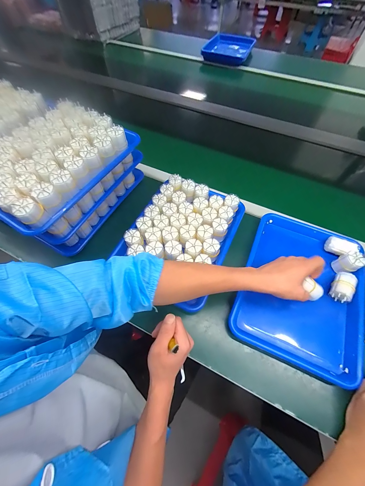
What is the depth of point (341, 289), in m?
0.42
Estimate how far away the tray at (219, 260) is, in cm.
49.7
